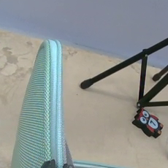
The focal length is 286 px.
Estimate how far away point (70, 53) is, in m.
0.697
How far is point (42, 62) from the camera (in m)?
0.198
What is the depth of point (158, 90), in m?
0.638
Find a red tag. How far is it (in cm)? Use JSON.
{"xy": [147, 122], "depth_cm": 65.4}
